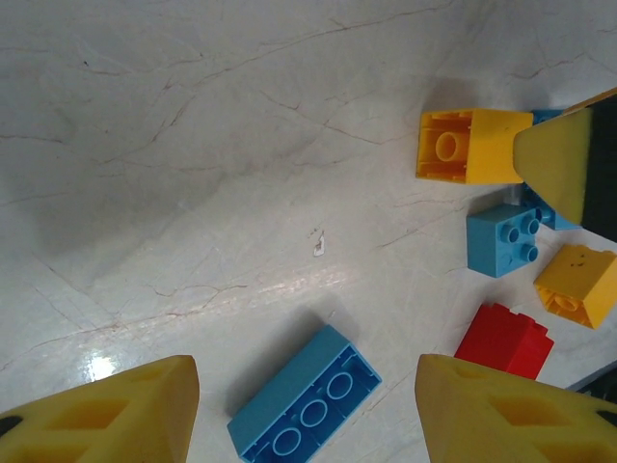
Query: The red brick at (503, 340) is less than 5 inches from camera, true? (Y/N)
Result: N
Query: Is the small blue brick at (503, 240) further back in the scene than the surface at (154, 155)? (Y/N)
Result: Y
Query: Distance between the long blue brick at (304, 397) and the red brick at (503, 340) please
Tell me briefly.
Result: About 4.9 inches, straight-line.
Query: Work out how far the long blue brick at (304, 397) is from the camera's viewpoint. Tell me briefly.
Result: Looks like 6.4 inches.
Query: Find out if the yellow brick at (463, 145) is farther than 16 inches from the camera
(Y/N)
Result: N
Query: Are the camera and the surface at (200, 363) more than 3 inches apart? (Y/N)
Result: Y
